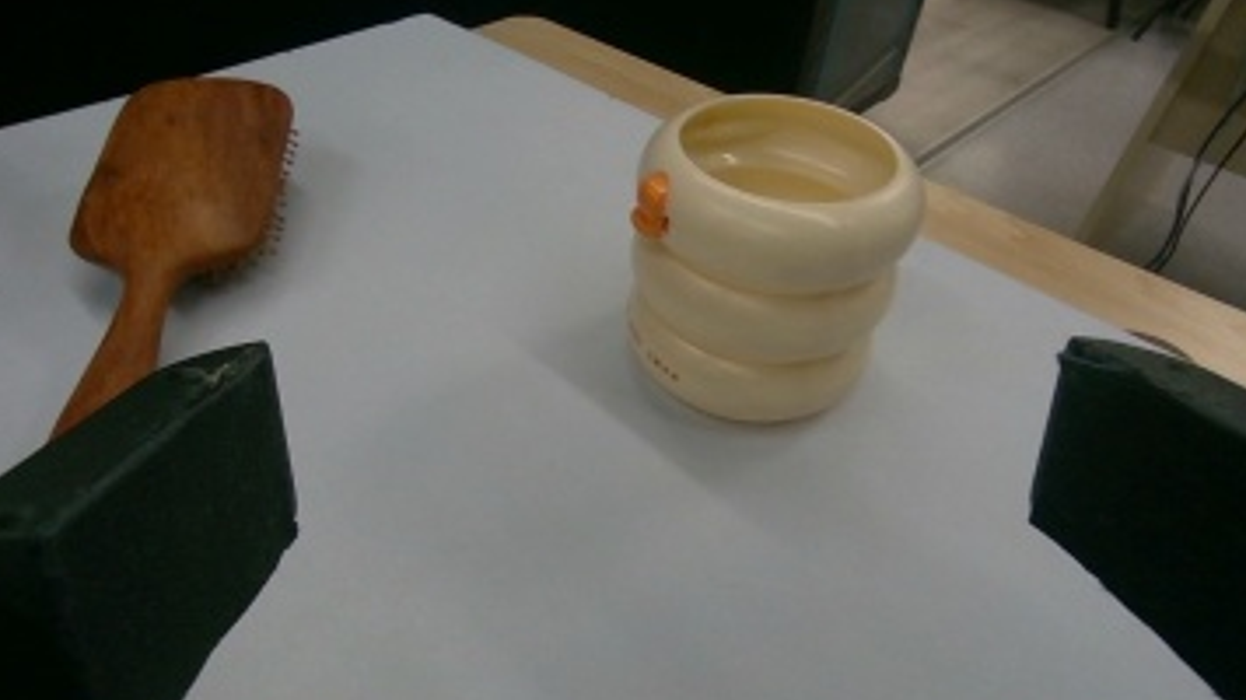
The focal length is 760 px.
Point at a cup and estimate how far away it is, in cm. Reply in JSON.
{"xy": [768, 260], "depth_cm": 24.8}
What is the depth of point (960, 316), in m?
0.367
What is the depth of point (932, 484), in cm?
29.2
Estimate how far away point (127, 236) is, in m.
0.318
